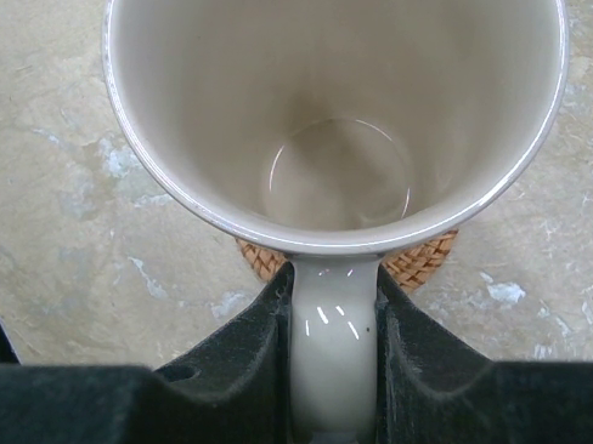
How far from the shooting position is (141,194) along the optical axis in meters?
0.257

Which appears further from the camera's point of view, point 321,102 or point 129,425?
point 321,102

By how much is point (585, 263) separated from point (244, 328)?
0.191 meters

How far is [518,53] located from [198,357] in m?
0.090

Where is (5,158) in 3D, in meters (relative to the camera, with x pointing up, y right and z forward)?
(0.031, -0.142, 0.269)

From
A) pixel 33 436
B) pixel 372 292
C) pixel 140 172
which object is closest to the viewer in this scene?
pixel 33 436

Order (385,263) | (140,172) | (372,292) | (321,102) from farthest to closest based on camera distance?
(140,172) → (385,263) → (321,102) → (372,292)

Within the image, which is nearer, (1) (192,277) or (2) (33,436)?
(2) (33,436)

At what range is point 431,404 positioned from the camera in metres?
0.052

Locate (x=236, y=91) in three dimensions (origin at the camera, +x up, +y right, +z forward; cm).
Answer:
(3.9, -1.8, 16.0)

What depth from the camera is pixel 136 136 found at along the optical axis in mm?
102

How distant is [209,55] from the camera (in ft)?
0.455

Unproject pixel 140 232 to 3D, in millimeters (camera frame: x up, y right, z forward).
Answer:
(-5, -73, 255)

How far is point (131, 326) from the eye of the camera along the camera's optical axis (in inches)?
9.77

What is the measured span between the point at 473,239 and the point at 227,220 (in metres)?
0.170

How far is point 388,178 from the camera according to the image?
0.218 m

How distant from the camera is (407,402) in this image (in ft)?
0.226

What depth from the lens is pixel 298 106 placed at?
203 millimetres

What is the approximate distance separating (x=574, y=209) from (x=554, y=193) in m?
0.011

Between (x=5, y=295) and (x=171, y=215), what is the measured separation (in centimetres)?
8.6

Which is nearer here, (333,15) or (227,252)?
(333,15)

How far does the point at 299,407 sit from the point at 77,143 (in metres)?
0.205

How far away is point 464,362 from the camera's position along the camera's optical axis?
0.255 ft
